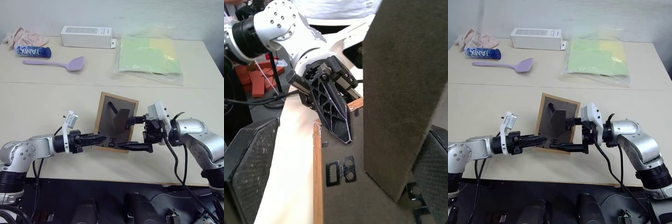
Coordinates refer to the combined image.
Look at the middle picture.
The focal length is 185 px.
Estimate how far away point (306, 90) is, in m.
0.22
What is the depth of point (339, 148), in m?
0.15
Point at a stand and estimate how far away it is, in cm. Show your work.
Location: (407, 93)
Edges: (363, 67), (438, 101)
Span in the image = sqrt((438 - 363)^2 + (101 - 67)^2) = 82 px
Actual span ≈ 3.1 cm
Distance from the camera = focal length * actual span / span in the image = 185 * 3.1 / 82 = 7.0 cm
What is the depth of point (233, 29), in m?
0.27
